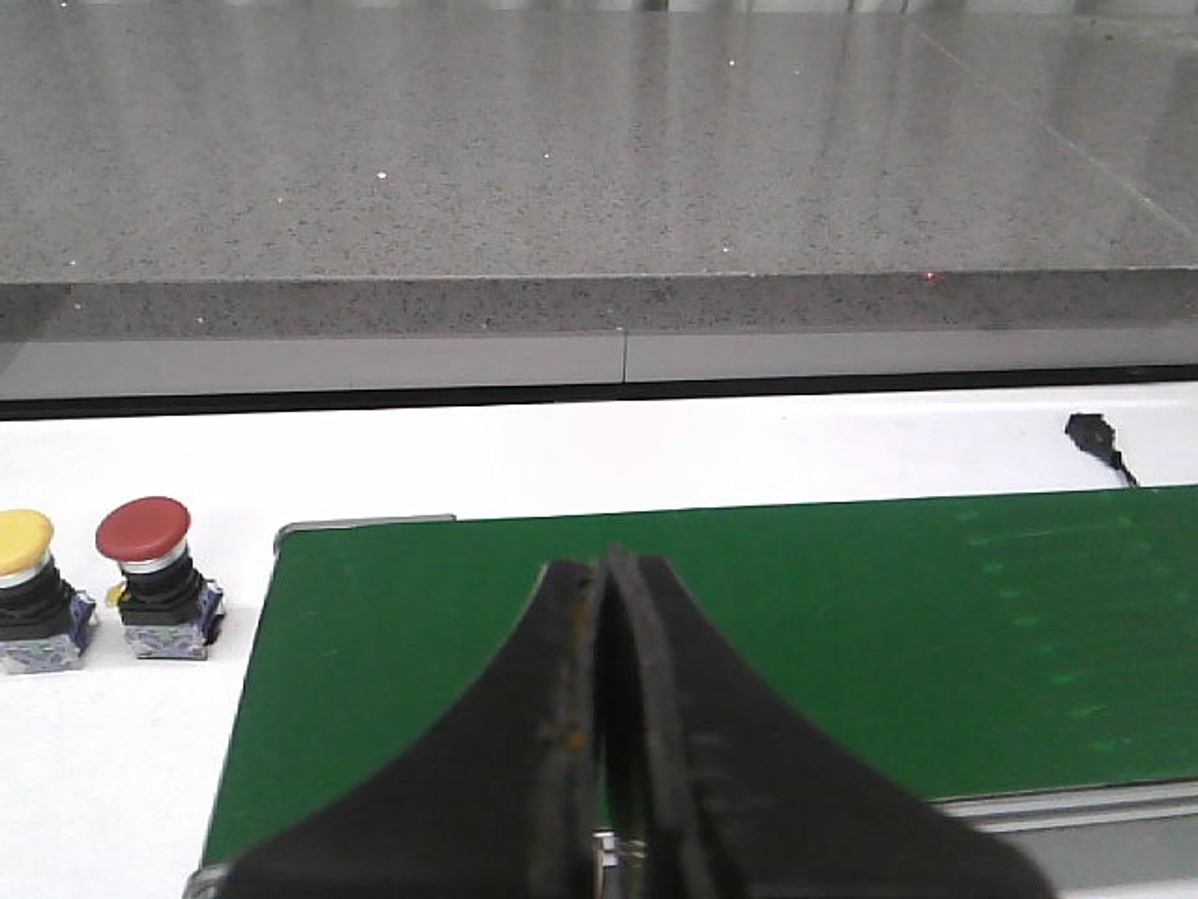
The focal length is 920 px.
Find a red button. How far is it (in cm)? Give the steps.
Pixel: (139, 532)
Endpoints: (98, 529), (188, 529)
Span in the image = 188 − 98 = 90 px
Real span ≈ 3.8 cm
Distance = focal length × real span / span in the image = 920 × 3.8 / 90 = 38.8 cm
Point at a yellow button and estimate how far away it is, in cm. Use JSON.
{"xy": [27, 532], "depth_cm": 40.0}
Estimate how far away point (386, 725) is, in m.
0.336
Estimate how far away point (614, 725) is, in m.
0.110
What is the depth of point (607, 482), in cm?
54.5
